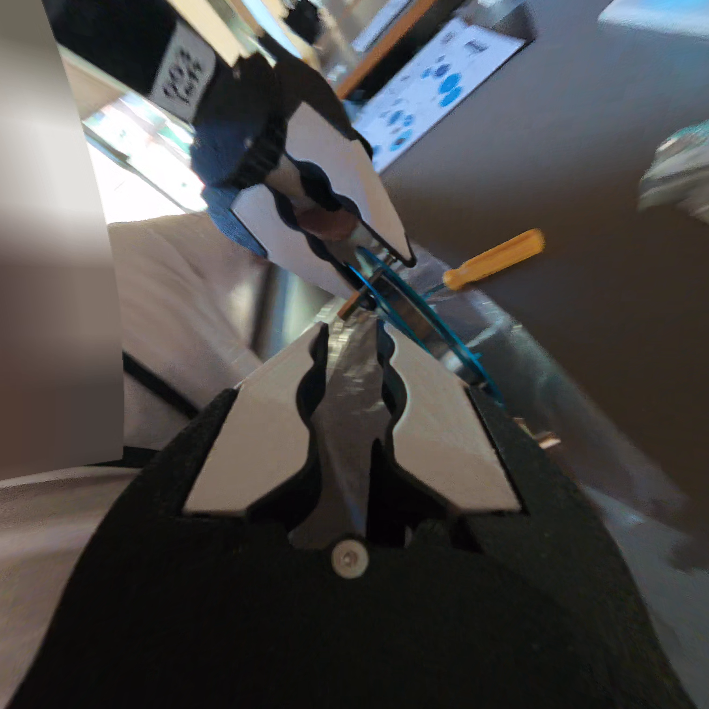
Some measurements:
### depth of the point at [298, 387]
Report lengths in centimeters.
I'd estimate 9.4 cm.

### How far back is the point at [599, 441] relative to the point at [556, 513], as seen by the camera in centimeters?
By about 9.5 cm.

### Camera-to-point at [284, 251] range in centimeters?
It's 16.7 cm away.

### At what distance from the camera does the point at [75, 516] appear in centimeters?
I'd say 19.6 cm.

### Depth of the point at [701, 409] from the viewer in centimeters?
It's roughly 13.9 cm from the lens.

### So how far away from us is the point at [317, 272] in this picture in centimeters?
Maybe 16.0 cm.

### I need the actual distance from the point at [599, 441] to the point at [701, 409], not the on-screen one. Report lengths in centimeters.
I get 4.0 cm.

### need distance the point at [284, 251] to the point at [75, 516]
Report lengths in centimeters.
~20.8 cm

